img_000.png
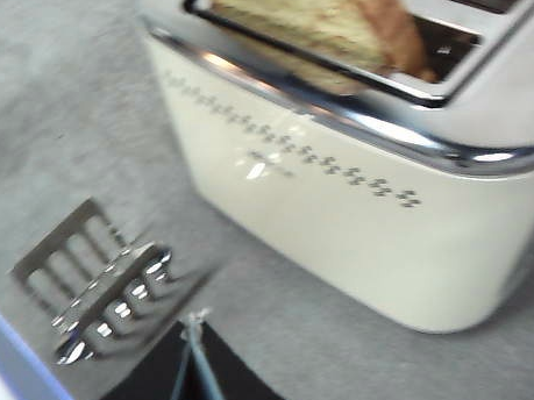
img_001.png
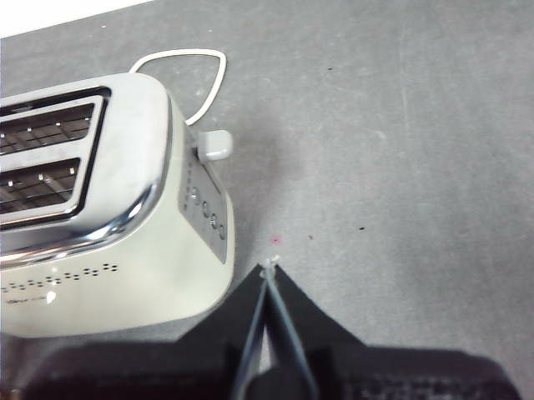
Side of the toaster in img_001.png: left.
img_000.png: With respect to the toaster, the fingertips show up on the left side of the frame.
